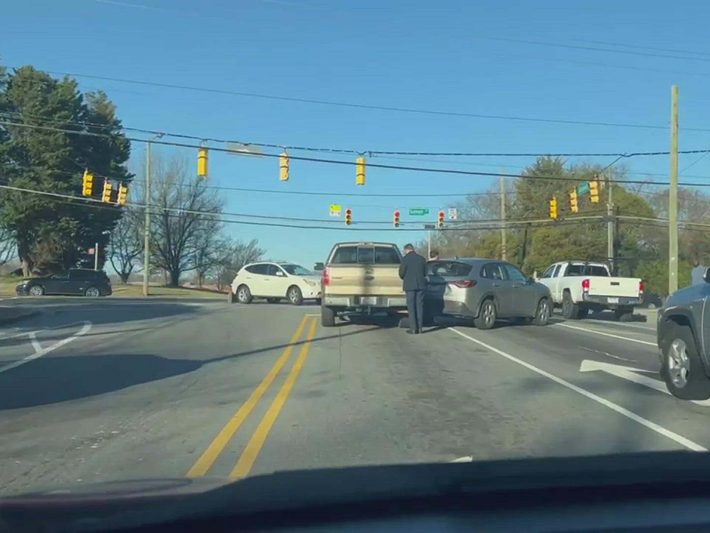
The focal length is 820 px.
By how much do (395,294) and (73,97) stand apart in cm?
4845

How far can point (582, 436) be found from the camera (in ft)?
23.5

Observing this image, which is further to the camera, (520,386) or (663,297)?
(663,297)

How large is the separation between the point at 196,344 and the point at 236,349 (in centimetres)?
107

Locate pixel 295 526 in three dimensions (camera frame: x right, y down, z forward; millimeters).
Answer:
(-221, 967, 3048)

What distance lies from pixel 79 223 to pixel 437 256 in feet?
147

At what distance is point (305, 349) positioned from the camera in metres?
14.3

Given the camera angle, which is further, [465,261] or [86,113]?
[86,113]

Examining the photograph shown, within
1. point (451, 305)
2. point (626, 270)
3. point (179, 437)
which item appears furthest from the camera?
point (626, 270)

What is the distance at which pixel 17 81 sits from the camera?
186ft

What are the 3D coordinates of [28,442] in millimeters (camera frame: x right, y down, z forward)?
(-2833, 1529, 7146)

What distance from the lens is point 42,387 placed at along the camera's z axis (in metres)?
10.3

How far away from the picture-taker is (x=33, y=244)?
5804cm

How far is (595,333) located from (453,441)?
12135mm

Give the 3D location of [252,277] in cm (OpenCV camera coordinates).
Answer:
(-390, 40, 3118)

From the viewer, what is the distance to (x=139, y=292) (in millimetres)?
52572

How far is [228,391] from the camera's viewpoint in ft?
32.6

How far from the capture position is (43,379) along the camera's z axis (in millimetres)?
10871

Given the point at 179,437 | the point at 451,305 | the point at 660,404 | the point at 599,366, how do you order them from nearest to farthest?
1. the point at 179,437
2. the point at 660,404
3. the point at 599,366
4. the point at 451,305

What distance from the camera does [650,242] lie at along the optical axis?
65240mm

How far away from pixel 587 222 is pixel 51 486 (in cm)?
5471

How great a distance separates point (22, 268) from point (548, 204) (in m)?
38.9

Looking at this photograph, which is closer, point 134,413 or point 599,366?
point 134,413
